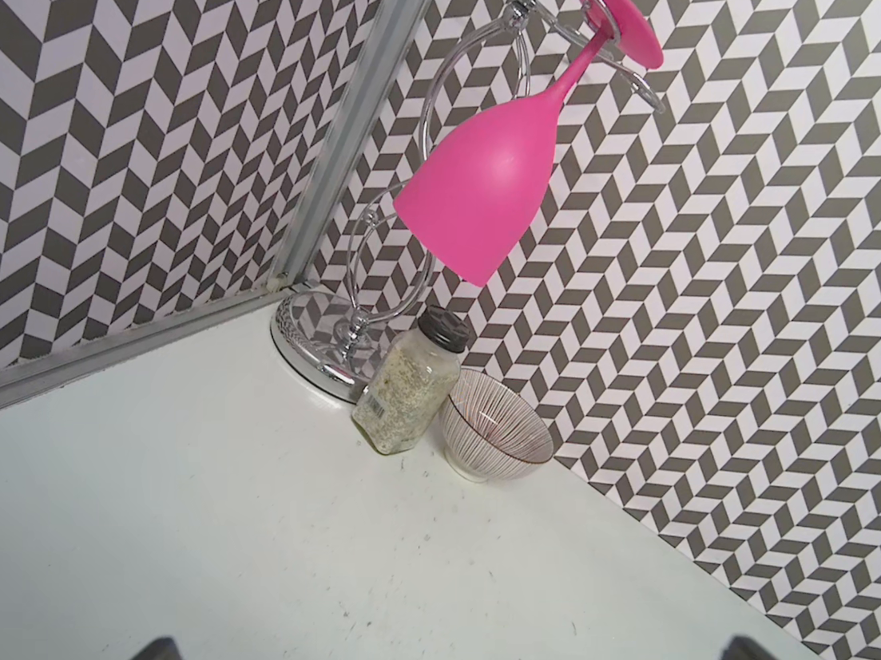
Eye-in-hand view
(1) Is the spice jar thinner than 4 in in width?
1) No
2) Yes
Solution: 2)
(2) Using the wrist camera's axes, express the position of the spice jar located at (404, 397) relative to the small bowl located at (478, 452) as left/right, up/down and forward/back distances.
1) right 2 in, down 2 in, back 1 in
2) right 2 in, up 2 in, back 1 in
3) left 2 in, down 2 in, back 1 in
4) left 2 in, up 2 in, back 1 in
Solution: 4)
